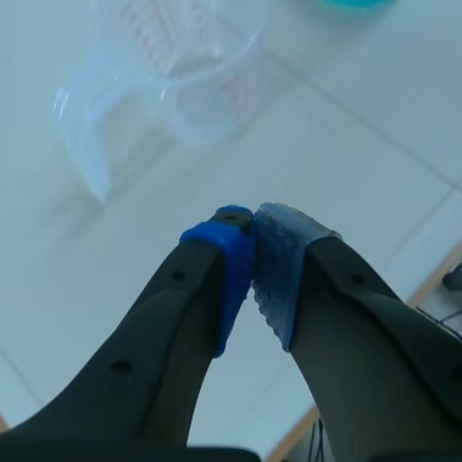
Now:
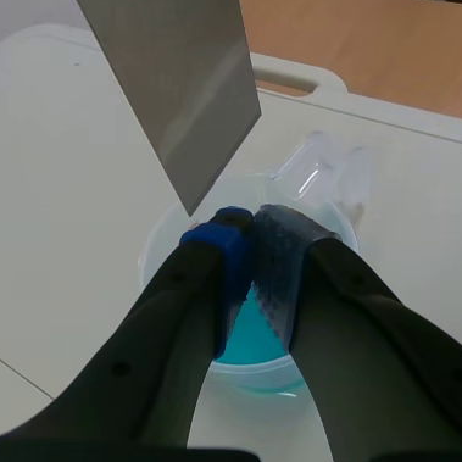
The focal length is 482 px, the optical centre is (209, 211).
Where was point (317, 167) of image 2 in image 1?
out of view
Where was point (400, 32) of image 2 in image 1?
out of view
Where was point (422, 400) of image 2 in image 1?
on the gripper
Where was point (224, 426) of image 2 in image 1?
[306, 26]
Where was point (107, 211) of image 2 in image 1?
out of view
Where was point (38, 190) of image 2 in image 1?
out of view
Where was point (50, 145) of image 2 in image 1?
out of view
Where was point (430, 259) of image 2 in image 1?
out of view
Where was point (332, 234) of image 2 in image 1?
on the gripper
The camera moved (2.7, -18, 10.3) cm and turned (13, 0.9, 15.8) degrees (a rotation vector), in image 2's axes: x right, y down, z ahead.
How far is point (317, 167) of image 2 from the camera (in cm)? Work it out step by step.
Match in image 1: out of view, so can't triangulate
Depth by eye ≈ 23.2 cm
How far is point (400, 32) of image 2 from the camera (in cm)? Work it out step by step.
Match in image 1: out of view, so can't triangulate
Depth by eye ≈ 66.2 cm
